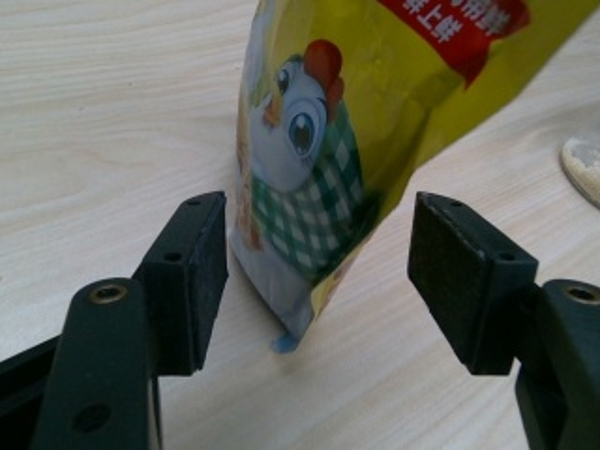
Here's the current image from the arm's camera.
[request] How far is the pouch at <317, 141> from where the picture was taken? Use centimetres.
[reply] Approximately 9.3 centimetres
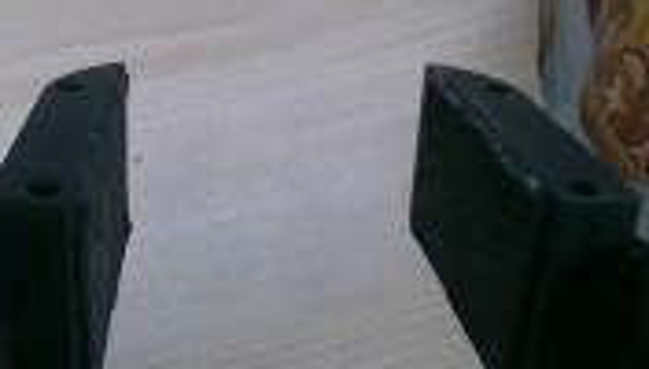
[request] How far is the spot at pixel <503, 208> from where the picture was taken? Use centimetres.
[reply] Approximately 8.9 centimetres
